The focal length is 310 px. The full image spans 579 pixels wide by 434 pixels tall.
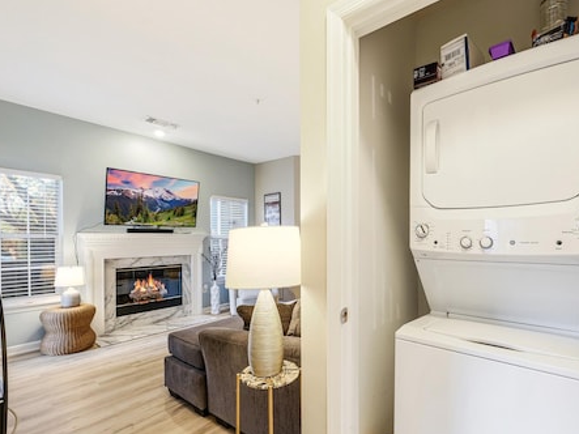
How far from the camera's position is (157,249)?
15.7ft

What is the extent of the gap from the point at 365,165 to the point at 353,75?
363mm

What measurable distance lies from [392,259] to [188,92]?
2.79 metres

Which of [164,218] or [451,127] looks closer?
[451,127]

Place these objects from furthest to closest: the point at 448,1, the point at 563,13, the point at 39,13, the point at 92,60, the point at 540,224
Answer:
the point at 92,60, the point at 39,13, the point at 448,1, the point at 563,13, the point at 540,224

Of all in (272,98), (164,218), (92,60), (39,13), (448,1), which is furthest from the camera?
(164,218)

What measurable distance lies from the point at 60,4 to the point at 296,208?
3.86m

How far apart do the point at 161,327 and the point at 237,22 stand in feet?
12.9

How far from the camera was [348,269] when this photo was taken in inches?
44.7

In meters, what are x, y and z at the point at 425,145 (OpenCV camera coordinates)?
(0.55, -0.28, 1.21)

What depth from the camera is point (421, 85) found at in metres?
1.30

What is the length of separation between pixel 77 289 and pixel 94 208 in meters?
1.05

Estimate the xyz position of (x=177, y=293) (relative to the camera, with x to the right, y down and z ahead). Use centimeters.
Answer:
(-176, 126, 514)

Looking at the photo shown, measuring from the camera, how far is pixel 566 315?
98 centimetres

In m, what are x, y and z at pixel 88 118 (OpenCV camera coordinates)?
(-2.40, -1.18, 4.16)

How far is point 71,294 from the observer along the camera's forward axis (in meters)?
3.75

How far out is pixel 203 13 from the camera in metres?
2.23

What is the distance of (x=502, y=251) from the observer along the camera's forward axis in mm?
988

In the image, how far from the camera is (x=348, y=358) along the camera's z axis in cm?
112

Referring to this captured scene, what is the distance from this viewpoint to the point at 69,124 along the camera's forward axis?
4146 millimetres

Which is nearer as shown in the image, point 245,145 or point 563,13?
point 563,13

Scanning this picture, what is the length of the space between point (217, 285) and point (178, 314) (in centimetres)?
78

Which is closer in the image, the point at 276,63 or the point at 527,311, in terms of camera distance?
the point at 527,311
